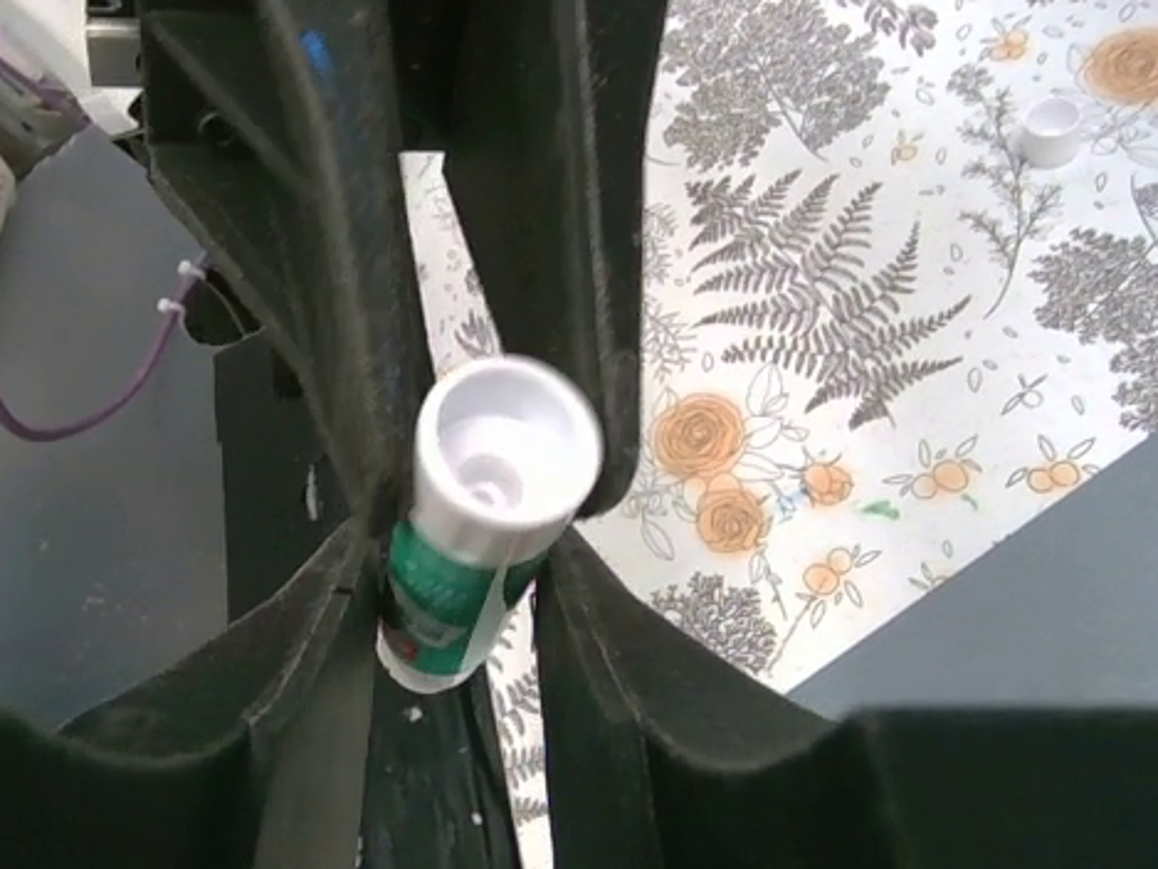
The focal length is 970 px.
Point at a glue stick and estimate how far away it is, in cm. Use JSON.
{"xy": [507, 457], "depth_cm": 10.3}
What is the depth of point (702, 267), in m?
0.448
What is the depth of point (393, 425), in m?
0.103
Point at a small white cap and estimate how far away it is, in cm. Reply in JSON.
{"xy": [1050, 129], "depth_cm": 38.4}
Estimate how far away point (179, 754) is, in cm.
6.5
